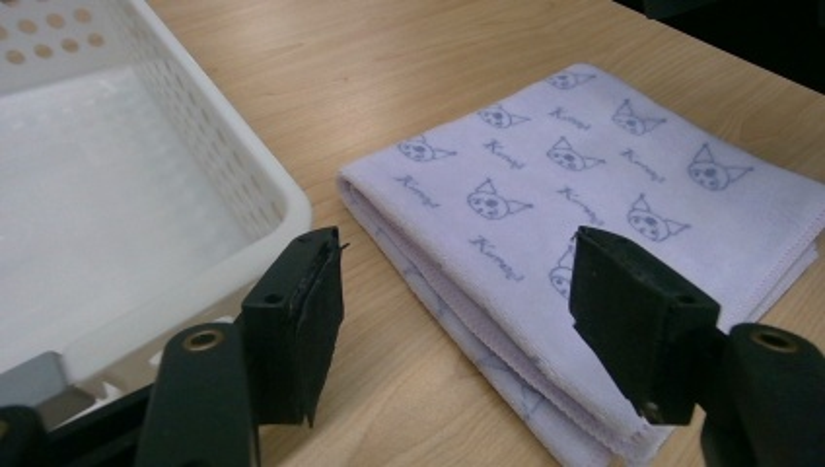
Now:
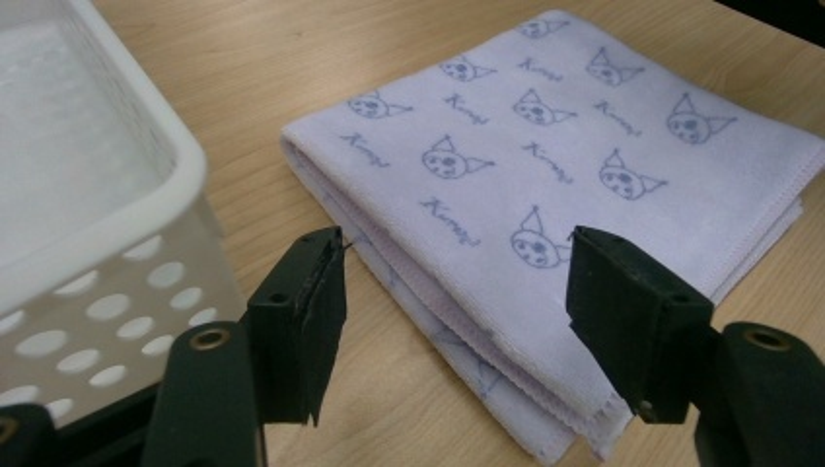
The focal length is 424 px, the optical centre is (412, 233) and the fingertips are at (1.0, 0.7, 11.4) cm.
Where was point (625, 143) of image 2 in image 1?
[650, 188]
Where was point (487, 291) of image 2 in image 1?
[532, 321]
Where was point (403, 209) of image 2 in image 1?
[455, 246]
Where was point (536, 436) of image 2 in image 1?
[575, 456]
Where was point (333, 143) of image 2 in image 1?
[388, 184]
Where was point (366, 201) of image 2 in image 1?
[421, 238]
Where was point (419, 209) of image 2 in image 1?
[468, 246]
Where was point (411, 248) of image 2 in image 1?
[463, 281]
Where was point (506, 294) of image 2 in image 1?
[549, 325]
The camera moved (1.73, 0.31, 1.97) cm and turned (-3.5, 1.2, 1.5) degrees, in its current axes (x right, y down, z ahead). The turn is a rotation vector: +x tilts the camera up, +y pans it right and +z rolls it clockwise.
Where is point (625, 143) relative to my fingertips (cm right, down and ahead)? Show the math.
Same point in image 1: (650, 188)
Lens distortion: small
Corrected for the turn = (650, 188) rotated by (3.5, -1.2, -1.5) degrees = (639, 156)
Parallax in x = 639 - 625 = 14 px
Pixels from centre = 639 - 412 = 227 px
Depth = (focal length * move right - pixels from centre * move ahead) / parallax = (424 * 1.73 - 227 * 1.97) / 14 = (733.52 - 447.19) / 14 = 286.33 / 14 = 20.5 cm
Right of the camera = (x - centre x) * depth / focal length = (625 - 412) * 20.5 / 424 = 10.3 cm
Down from the camera = (y - centre y) * depth / focal length = (143 - 233) * 20.5 / 424 = -4.4 cm
From the fingertips = (right, down, depth) - fingertips = (10.3, -4.4, 20.5) - (1.0, 0.7, 11.4) = (9.3, -5.1, 9.1) cm
If I closed now, would that point be between the fingertips? no
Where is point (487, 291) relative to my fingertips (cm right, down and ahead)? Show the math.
Same point in image 1: (532, 321)
Lens distortion: small
Corrected for the turn = (532, 321) rotated by (3.5, -1.2, -1.5) degrees = (523, 291)
Parallax in x = 523 - 487 = 36 px
Pixels from centre = 523 - 412 = 111 px
Depth = (focal length * move right - pixels from centre * move ahead) / parallax = (424 * 1.73 - 111 * 1.97) / 36 = (733.52 - 218.67) / 36 = 514.85 / 36 = 14.3 cm
Right of the camera = (x - centre x) * depth / focal length = (487 - 412) * 14.3 / 424 = 2.5 cm
Down from the camera = (y - centre y) * depth / focal length = (291 - 233) * 14.3 / 424 = 2.0 cm
From the fingertips = (right, down, depth) - fingertips = (2.5, 2.0, 14.3) - (1.0, 0.7, 11.4) = (1.5, 1.3, 2.9) cm
If I closed now, would that point be between the fingertips? no
